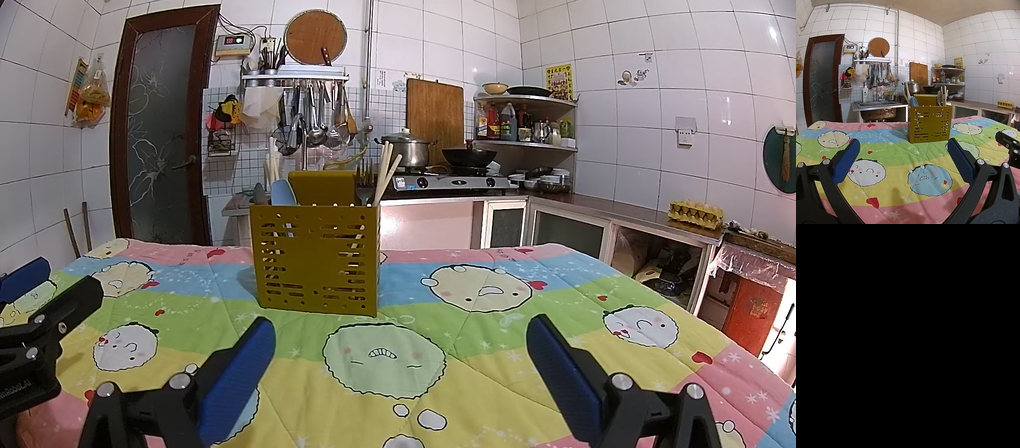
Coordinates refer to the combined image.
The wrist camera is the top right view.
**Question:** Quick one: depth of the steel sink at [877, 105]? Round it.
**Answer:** 118 cm

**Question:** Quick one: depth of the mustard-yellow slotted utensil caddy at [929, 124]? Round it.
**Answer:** 36 cm

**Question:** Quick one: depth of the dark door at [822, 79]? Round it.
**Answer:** 115 cm

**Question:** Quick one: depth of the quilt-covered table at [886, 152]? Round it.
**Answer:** 30 cm

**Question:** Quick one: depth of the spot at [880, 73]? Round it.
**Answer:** 152 cm

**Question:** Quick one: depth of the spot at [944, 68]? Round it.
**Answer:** 198 cm

